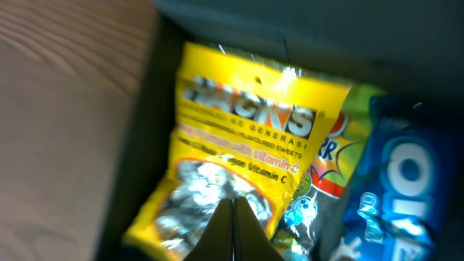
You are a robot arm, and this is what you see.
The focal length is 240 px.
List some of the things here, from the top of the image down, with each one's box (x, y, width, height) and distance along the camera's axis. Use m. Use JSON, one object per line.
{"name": "black box", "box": [94, 0, 370, 260], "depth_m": 0.099}
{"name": "yellow candy bag", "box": [124, 43, 225, 217], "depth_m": 0.149}
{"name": "blue snack packet", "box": [330, 96, 130, 165], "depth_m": 0.132}

